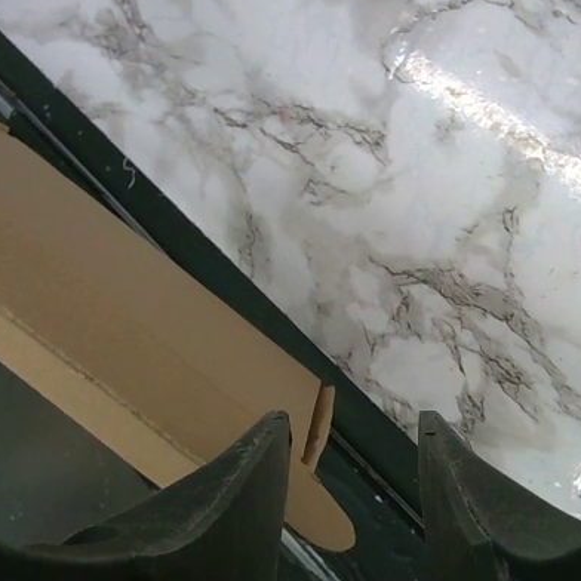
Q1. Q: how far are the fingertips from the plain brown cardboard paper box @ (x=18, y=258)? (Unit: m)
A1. about 0.110 metres

